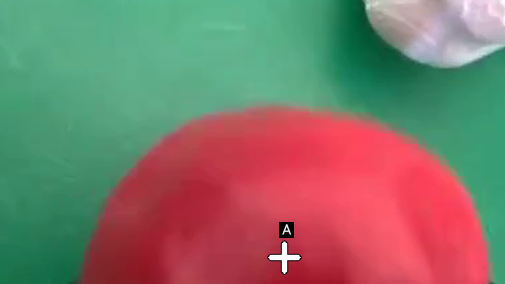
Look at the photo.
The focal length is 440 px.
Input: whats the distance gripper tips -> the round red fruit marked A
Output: Looks like 4 cm.
